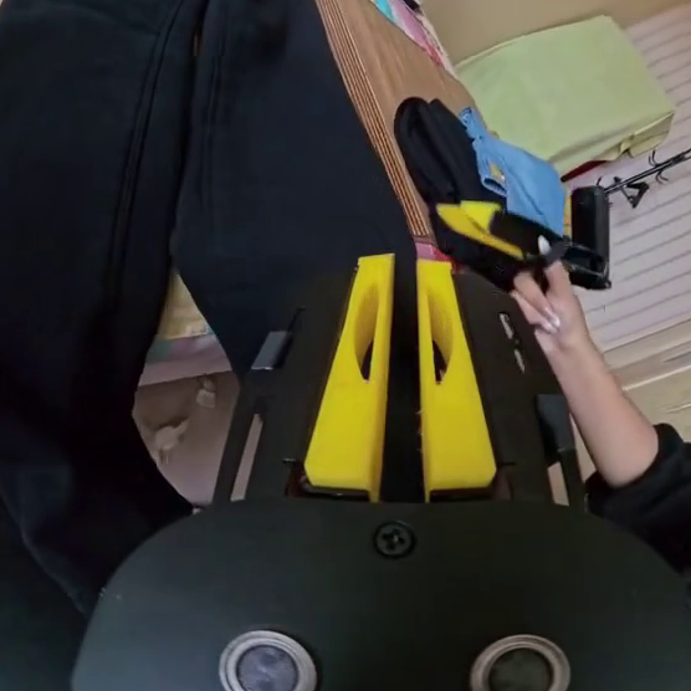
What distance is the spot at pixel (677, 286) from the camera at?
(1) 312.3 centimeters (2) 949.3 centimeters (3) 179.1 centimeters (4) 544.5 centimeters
3
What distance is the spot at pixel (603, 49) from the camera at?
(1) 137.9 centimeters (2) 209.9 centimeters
1
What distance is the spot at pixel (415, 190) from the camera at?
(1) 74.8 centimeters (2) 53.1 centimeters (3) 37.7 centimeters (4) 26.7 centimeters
2
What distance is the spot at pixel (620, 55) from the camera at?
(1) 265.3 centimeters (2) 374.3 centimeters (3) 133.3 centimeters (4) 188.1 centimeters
3
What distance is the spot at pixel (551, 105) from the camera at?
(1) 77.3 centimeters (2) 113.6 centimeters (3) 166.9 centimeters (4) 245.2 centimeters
3
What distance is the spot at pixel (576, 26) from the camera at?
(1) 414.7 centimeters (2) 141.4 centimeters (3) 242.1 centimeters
2
